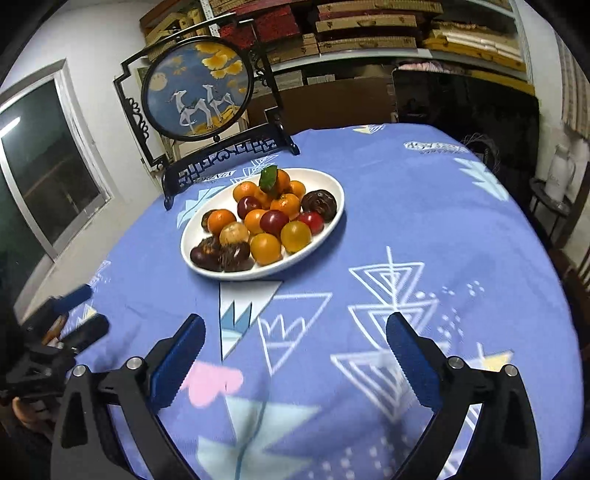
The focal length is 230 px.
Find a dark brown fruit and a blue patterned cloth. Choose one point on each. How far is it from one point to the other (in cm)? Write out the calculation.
Dark brown fruit: pixel (318, 200), depth ≈ 28.6 cm
Blue patterned cloth: pixel (310, 394), depth ≈ 16.5 cm
Difference in the image plane ≈ 18.7 cm
Depth difference = 28.6 − 16.5 = 12.1 cm
Distance = √(difference in the image plane² + depth difference²) = √(18.7² + 12.1²) = 22.3 cm
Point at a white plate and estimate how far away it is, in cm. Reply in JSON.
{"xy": [314, 180], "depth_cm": 37.4}
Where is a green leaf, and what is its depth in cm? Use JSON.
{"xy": [267, 182], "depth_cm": 30.8}
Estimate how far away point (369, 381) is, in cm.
15.8
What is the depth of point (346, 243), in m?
0.286
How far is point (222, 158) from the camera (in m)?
0.587
